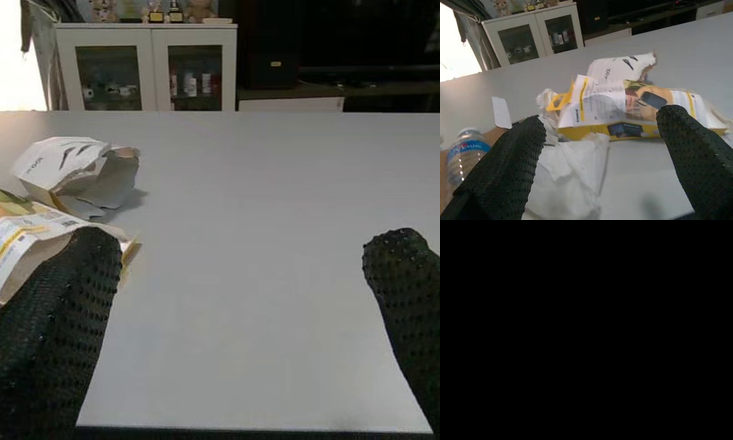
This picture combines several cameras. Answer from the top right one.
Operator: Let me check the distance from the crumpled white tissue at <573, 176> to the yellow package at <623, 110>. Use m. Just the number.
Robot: 0.092
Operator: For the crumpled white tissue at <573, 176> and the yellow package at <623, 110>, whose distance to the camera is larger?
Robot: yellow package
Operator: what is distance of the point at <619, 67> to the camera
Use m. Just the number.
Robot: 0.320
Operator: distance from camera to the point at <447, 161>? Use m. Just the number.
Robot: 0.193
